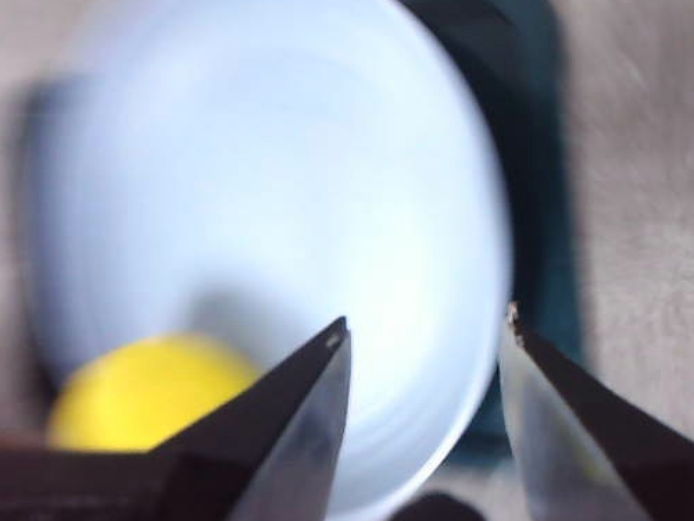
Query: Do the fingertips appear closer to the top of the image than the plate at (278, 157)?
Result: no
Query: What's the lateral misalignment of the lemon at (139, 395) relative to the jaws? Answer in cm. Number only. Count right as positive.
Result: -9.1
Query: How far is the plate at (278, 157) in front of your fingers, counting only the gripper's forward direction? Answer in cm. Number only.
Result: 11.7
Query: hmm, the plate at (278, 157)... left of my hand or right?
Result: left
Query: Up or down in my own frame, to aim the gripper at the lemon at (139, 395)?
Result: down
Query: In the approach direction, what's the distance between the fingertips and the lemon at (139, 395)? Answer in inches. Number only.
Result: 2.4
